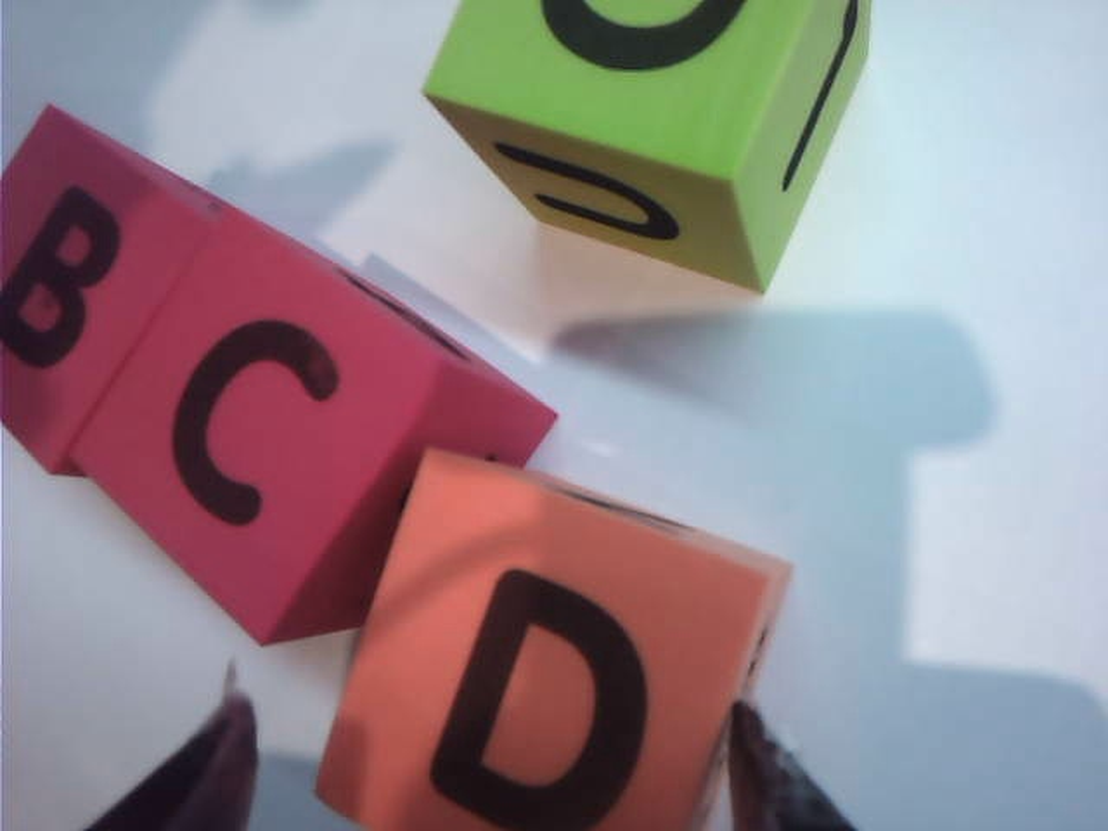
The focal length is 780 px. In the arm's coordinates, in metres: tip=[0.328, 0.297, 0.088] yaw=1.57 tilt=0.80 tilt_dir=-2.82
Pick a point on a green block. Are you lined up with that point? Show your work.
Green block: at (663, 128)
Where the gripper would land if it went straight down: (506, 712)
Error right in the image ≈ 0.021 m
Error up in the image ≈ 0.077 m
Image right, in the arm's axes = (cos(yaw), sin(yaw)) = (cos(1.57), sin(1.57)) = (0.001, 1.000)
Image up, in the arm's axes = (-sin(yaw), cos(yaw)) = (-1.000, 0.001)
Move = error right · image right + error up · image up = 0.021 · (0.001, 1.000) + 0.077 · (-1.000, 0.001) = (-0.077, 0.021) m
Goal = tip + move = (0.328, 0.297) + (-0.077, 0.021) = (0.251, 0.318) m
Distance to move = √((-0.077)² + 0.021²) = 0.080 m
Lined up (within 0.02 m)? 0.080 ≥ 0.02, so no
